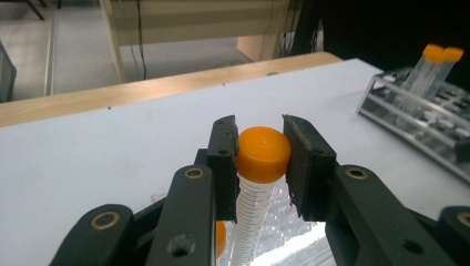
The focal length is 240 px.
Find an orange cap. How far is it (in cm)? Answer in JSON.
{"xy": [263, 155], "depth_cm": 9.1}
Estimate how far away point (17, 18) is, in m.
2.587
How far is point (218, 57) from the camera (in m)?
2.260
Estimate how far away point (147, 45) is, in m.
2.294
